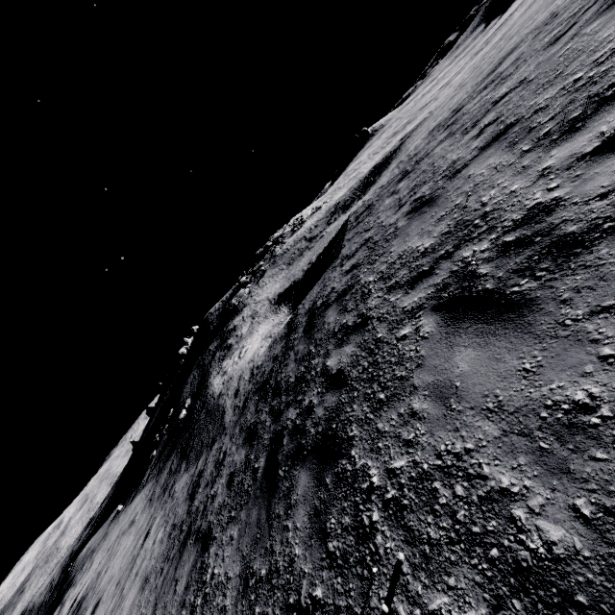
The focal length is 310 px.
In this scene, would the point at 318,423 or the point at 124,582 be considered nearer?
the point at 318,423

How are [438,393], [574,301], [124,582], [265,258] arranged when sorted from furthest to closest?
[265,258], [124,582], [438,393], [574,301]

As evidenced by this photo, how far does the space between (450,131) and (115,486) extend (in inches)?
3002

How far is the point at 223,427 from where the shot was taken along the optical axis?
37.4 feet

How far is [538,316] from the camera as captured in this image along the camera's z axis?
2.32 metres

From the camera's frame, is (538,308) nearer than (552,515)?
No

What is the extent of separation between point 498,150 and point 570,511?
524 centimetres

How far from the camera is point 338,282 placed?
28.0ft

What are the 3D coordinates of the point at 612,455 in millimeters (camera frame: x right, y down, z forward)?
(1467, 714, 1479)

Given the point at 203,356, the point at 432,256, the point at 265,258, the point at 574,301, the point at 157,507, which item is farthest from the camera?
the point at 265,258

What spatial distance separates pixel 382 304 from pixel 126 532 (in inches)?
780

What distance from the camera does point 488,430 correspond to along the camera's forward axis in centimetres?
212

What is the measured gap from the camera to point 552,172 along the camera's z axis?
10.9ft

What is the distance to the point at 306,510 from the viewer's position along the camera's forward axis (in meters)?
3.57

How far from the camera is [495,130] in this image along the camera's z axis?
18.5 feet

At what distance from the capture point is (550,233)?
109 inches

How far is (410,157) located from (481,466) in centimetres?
1271

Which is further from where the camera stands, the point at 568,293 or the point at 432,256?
the point at 432,256

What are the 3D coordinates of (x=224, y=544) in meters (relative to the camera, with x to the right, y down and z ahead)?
(-1.39, 3.97, 5.15)

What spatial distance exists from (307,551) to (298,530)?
373 mm

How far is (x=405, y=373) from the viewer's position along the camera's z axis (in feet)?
10.9

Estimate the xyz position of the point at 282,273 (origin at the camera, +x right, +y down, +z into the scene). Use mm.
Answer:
(-2452, -3285, 29609)

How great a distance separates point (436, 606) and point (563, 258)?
102 inches
